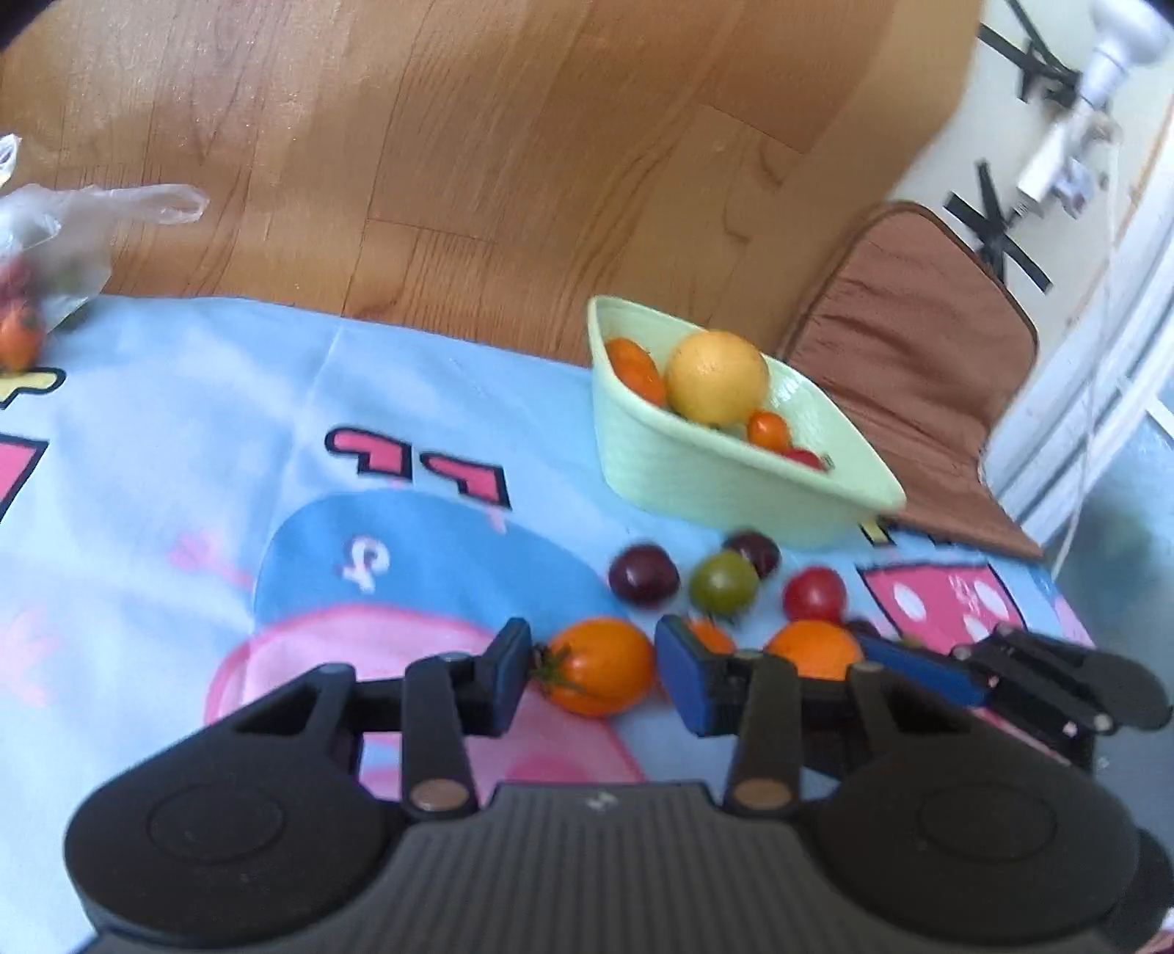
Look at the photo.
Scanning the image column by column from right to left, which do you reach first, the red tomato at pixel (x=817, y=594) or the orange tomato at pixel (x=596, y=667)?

the red tomato

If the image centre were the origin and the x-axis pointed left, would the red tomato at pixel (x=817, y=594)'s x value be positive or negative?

negative

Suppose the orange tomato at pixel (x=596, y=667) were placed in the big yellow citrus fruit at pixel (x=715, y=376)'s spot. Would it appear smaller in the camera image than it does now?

yes

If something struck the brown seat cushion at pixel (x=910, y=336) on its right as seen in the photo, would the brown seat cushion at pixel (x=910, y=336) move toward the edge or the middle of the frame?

the middle

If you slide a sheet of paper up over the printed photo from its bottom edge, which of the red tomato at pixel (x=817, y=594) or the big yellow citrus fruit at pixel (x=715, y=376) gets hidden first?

the red tomato

